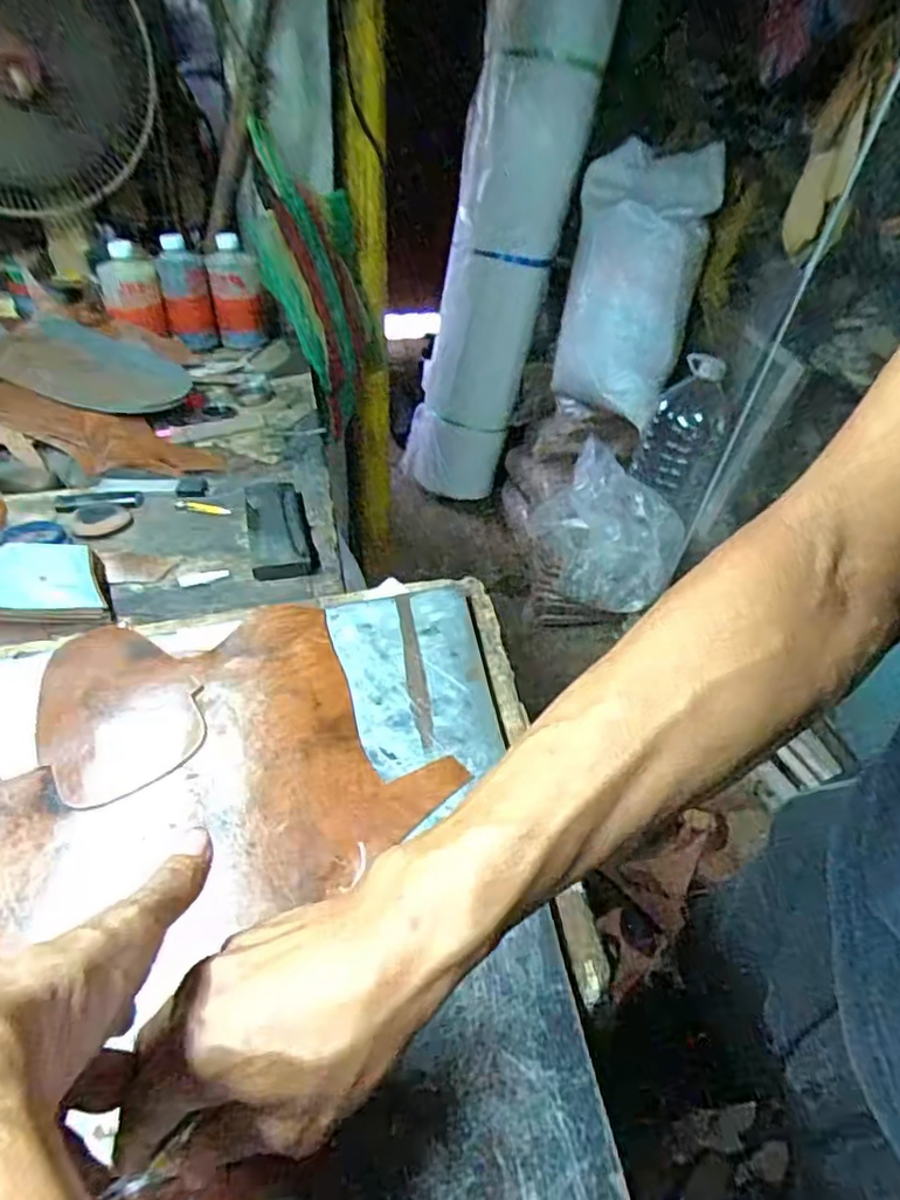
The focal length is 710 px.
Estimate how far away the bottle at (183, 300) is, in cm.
103.3
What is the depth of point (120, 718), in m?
0.479
